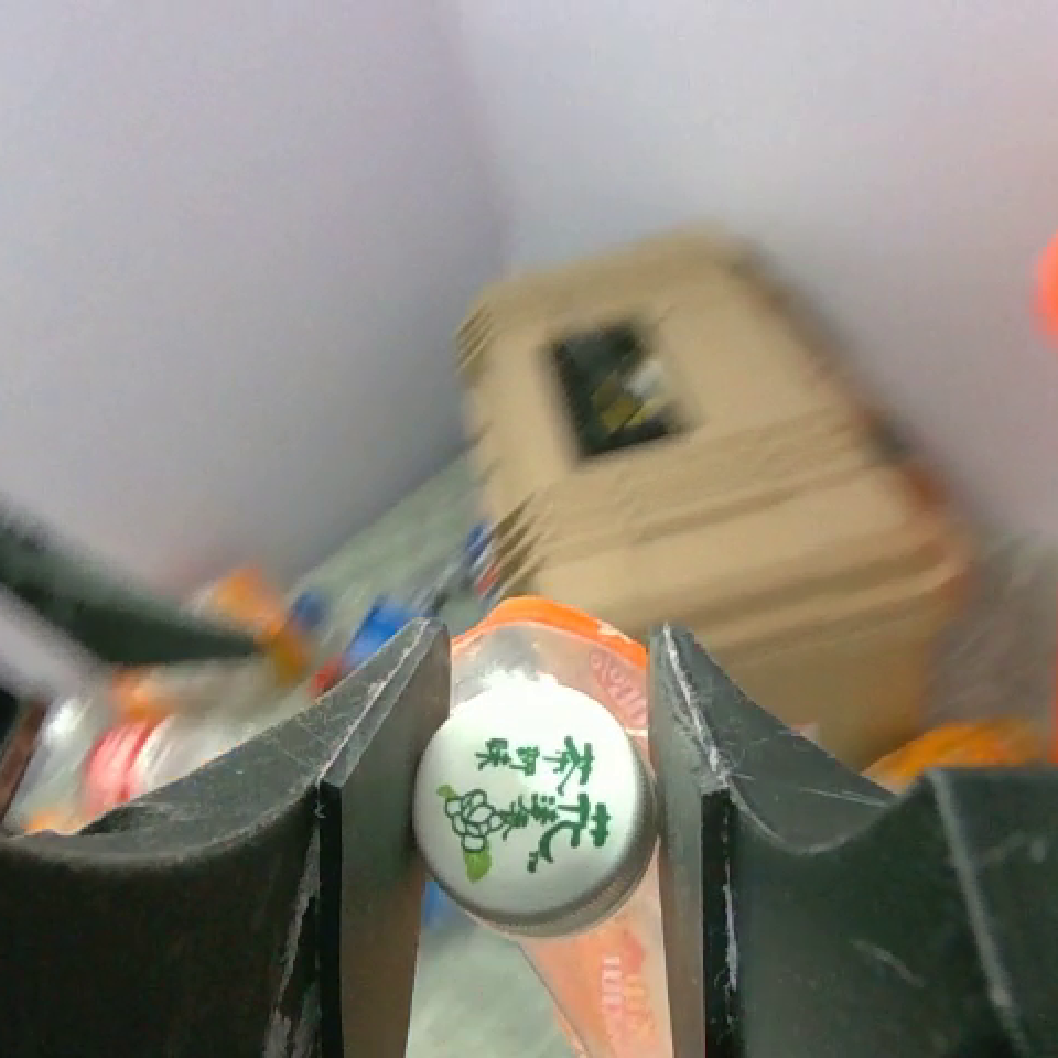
Question: What's the minimum gripper opening that fits around the white cap?
Answer: About 0.029 meters.

Question: Can you measure the tan toolbox near (704, 505) to the white cap near (534, 792)?
Answer: About 0.423 meters.

